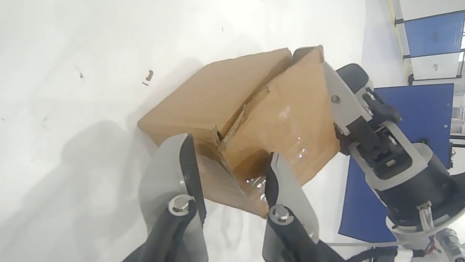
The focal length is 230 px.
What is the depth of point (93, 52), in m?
0.13
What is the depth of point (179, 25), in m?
0.18
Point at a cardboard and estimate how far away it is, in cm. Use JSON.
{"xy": [243, 108], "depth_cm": 12.4}
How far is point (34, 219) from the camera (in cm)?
11.9
